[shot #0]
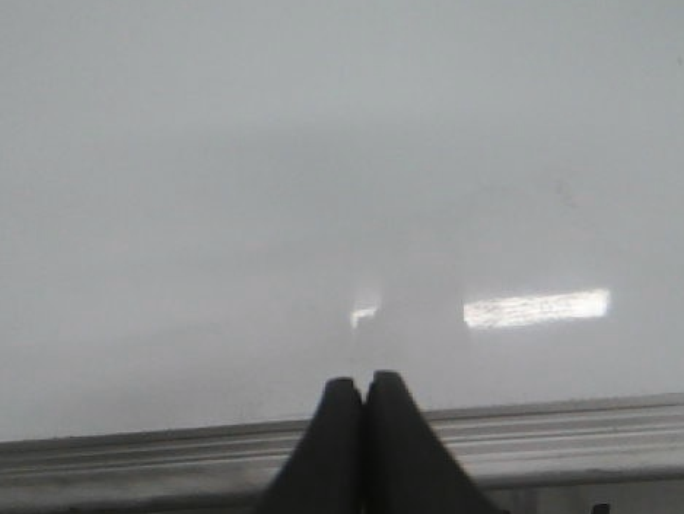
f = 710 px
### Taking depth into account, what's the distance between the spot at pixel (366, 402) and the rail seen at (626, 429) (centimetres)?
9.4

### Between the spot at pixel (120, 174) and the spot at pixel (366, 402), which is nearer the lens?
spot at pixel (366, 402)

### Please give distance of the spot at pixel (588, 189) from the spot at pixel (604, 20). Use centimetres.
4.2

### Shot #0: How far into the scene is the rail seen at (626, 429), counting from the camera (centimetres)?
17.2

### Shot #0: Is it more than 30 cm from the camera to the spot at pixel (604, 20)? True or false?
False

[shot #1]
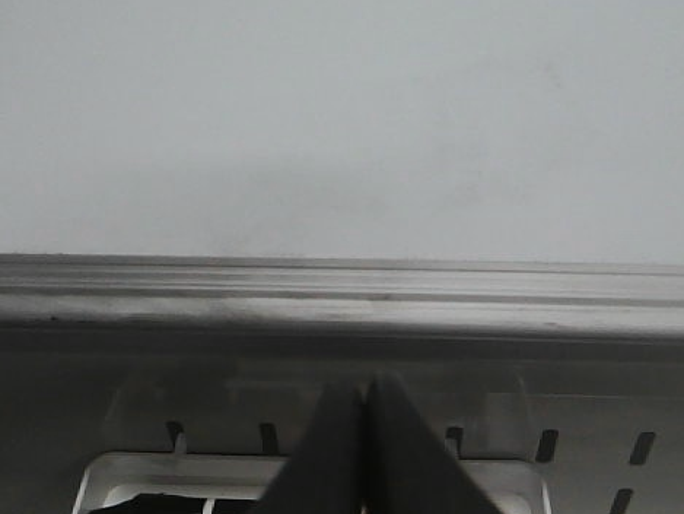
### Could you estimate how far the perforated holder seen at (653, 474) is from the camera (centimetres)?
30.6

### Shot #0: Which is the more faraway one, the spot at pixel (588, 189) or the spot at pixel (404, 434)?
spot at pixel (588, 189)

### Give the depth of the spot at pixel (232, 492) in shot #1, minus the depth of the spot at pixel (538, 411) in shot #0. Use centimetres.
13.9

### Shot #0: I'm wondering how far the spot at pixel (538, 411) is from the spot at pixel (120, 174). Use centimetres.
12.6

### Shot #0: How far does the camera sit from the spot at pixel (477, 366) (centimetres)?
18.4

